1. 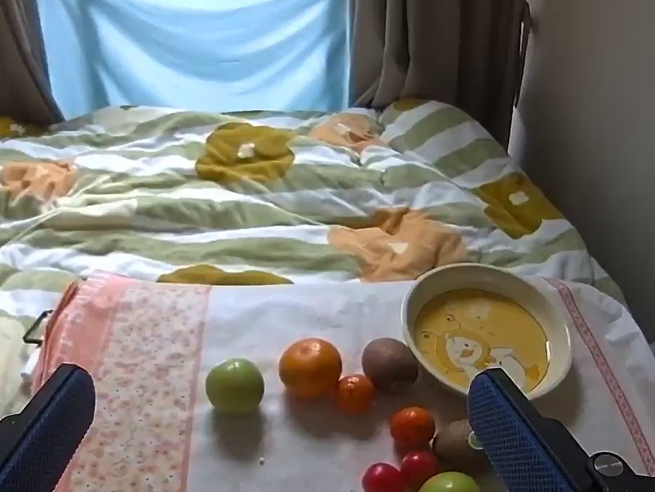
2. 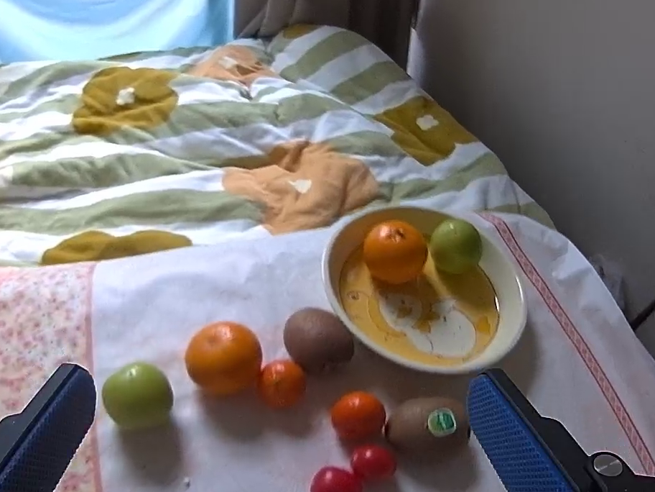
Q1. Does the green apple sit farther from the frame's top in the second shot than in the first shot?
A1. No.

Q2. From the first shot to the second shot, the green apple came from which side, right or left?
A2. Left.

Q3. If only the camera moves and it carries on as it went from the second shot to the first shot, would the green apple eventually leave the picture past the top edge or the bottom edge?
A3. The bottom edge.

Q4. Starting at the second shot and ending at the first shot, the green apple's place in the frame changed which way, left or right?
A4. Left.

